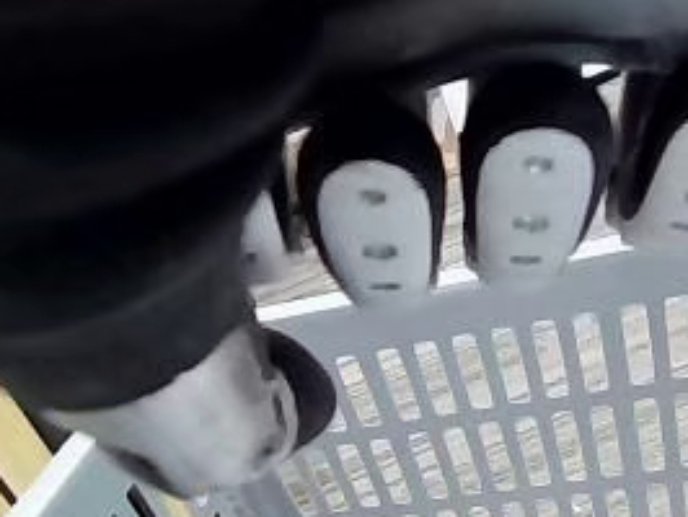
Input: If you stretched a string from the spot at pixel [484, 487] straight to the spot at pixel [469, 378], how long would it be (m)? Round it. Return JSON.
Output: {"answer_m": 0.06}
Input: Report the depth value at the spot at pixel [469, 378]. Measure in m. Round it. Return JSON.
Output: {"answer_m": 0.30}
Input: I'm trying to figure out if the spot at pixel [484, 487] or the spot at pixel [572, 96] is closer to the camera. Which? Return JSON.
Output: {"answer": "spot at pixel [572, 96]"}
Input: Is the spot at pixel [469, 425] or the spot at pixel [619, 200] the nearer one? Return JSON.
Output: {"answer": "spot at pixel [619, 200]"}
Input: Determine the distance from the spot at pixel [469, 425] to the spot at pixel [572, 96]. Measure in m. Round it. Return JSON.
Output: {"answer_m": 0.23}
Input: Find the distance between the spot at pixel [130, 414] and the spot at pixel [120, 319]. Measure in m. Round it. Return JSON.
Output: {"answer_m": 0.02}
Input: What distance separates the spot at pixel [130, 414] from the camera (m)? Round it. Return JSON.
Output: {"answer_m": 0.10}
